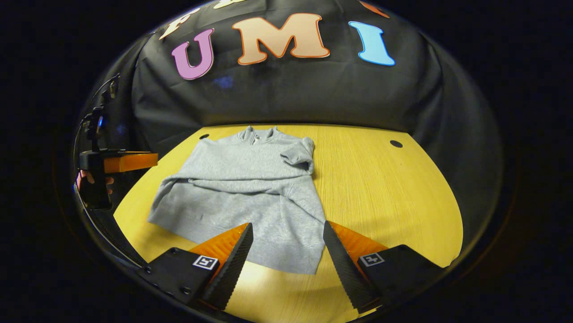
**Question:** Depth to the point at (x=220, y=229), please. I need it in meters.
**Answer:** 0.22

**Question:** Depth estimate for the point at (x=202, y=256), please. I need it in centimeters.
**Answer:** 6

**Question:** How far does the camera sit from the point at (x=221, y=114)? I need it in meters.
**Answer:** 0.62

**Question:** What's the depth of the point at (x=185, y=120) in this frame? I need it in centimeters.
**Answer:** 62

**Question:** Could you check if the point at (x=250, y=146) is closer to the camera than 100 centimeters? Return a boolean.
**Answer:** True

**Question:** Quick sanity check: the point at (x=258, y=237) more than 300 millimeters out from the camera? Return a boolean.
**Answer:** False

